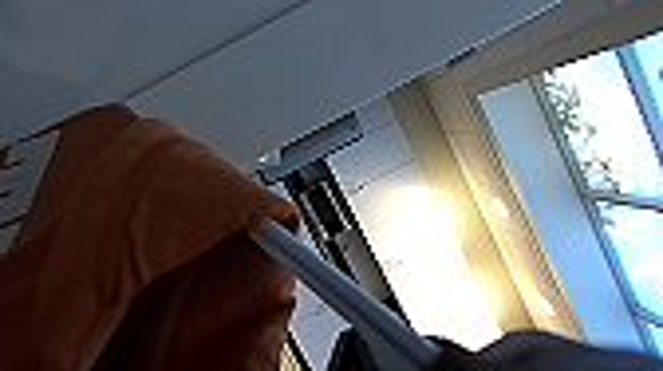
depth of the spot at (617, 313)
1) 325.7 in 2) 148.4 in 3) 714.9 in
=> 2) 148.4 in
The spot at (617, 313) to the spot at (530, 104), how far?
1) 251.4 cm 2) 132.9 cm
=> 1) 251.4 cm
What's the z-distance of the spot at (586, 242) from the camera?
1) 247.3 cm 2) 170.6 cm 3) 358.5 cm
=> 3) 358.5 cm
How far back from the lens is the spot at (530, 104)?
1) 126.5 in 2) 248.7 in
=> 1) 126.5 in
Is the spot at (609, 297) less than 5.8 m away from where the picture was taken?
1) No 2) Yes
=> 2) Yes
